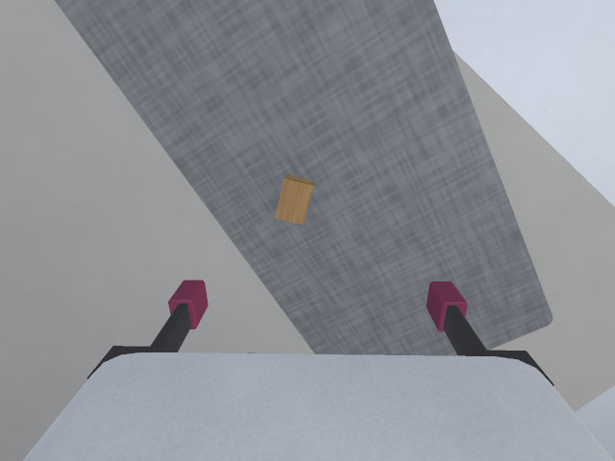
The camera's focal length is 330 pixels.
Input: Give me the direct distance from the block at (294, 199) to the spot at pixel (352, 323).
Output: roughly 165 mm
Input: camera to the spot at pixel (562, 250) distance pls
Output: roughly 337 mm
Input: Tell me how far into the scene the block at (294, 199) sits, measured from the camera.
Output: roughly 296 mm
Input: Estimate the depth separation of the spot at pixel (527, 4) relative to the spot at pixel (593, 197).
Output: roughly 583 mm
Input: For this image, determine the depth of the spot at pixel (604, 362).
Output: roughly 392 mm
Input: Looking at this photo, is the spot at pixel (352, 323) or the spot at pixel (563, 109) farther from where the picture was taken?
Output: the spot at pixel (563, 109)
